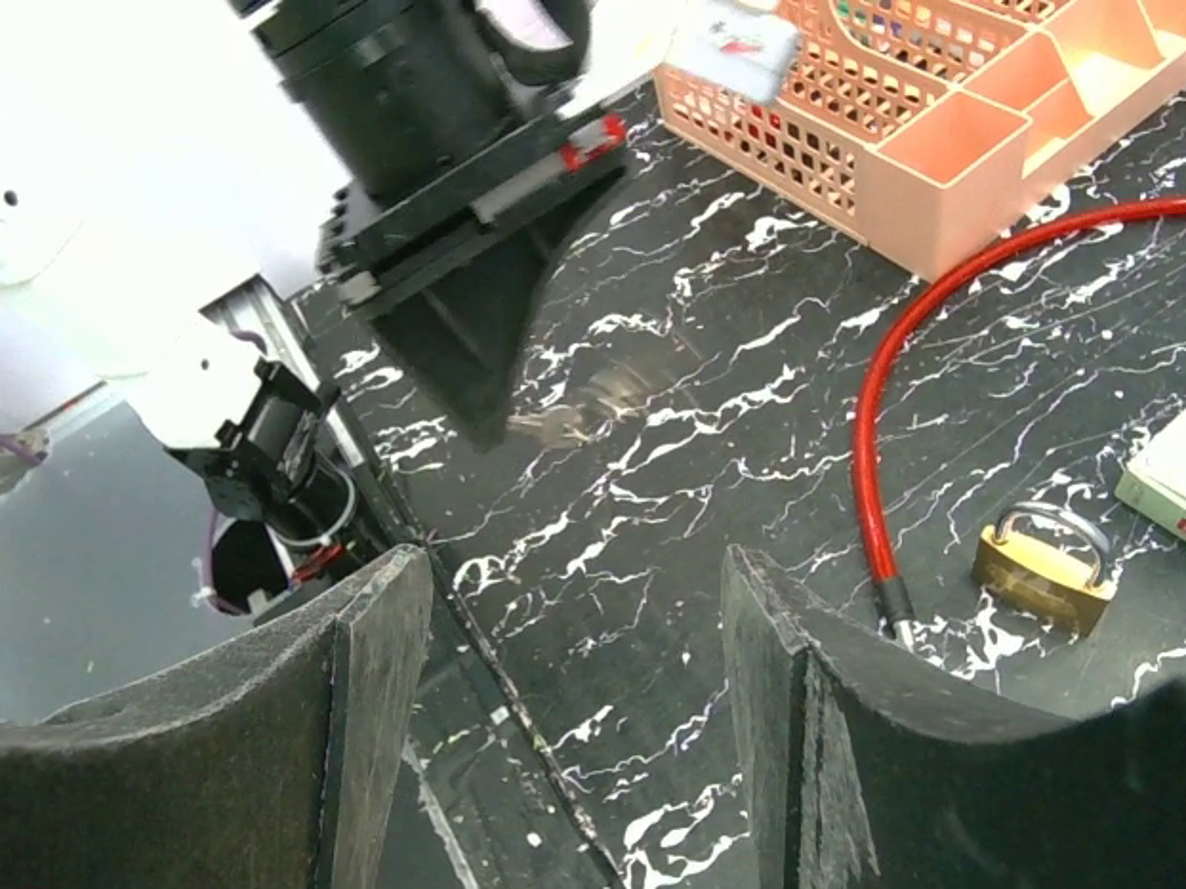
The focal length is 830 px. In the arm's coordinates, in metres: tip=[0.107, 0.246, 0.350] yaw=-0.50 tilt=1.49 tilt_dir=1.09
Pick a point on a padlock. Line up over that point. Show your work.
Padlock: pixel (1059, 586)
Going straight down, the gripper lands at: (773, 871)
Offset right in the picture ≈ 0.163 m
Offset up in the picture ≈ 0.114 m
Picture right, in the arm's axes = (cos(yaw), sin(yaw)) = (cos(-0.50), sin(-0.50)) = (0.878, -0.479)
Picture up, in the arm's axes = (-sin(yaw), cos(yaw)) = (0.479, 0.878)
Move = offset right · picture right + offset up · picture up = 0.163 · (0.878, -0.479) + 0.114 · (0.479, 0.878) = (0.198, 0.022) m
New position = tip + move = (0.107, 0.246) + (0.198, 0.022) = (0.305, 0.268) m
Distance to move = √(0.198² + 0.022²) = 0.199 m
Lined up before the move (within 0.02 m)? 0.199 ≥ 0.02, so no
